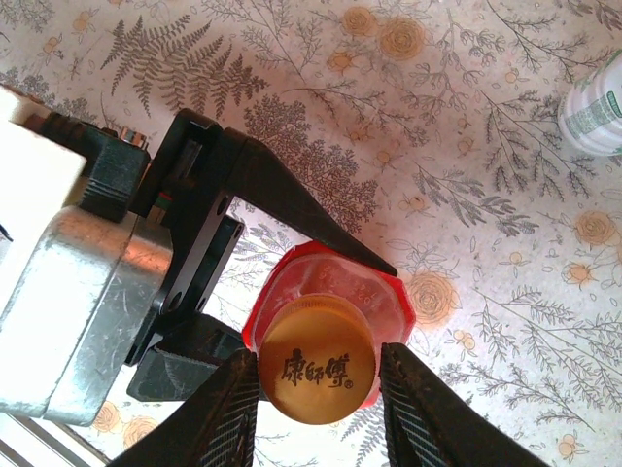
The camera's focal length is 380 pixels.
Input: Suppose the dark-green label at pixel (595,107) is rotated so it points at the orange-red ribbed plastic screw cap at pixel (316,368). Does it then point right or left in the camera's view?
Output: left
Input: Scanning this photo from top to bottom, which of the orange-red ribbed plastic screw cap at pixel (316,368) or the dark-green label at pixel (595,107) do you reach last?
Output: the orange-red ribbed plastic screw cap
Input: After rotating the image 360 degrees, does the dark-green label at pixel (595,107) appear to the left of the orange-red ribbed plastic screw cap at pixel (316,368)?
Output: no
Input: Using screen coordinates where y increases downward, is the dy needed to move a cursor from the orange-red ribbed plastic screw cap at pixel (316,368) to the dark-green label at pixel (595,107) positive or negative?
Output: negative
